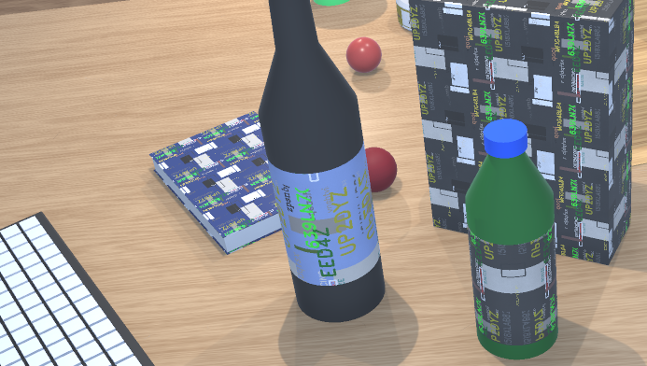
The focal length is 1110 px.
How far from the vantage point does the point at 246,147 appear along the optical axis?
111.5 cm

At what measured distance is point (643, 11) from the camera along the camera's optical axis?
4.153ft

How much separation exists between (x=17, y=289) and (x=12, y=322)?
0.044 m

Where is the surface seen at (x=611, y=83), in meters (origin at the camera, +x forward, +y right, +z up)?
(0.829, 0.216, 0.075)

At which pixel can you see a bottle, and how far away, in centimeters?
(317, 161), 82.2 centimeters

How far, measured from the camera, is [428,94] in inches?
35.99

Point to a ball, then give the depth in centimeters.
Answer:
(380, 168), 102.7 centimeters

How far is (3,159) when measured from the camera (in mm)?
1204

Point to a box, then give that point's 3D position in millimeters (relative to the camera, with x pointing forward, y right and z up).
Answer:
(533, 78), at (853, 162, 80)

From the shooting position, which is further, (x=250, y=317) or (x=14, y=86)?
(x=14, y=86)

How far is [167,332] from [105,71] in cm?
49.6

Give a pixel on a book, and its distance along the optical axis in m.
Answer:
(224, 181), 1.070 m

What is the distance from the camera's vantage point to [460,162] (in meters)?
0.939

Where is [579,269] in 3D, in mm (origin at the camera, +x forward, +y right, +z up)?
(924, 213, -72)

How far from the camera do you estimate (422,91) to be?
3.003 ft

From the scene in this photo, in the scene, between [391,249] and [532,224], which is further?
[391,249]

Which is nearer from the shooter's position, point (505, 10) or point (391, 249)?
point (505, 10)

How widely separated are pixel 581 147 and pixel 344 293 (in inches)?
8.67

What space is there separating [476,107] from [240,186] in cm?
26.8

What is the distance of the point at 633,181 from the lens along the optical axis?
3.315 feet

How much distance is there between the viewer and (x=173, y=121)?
1217 millimetres
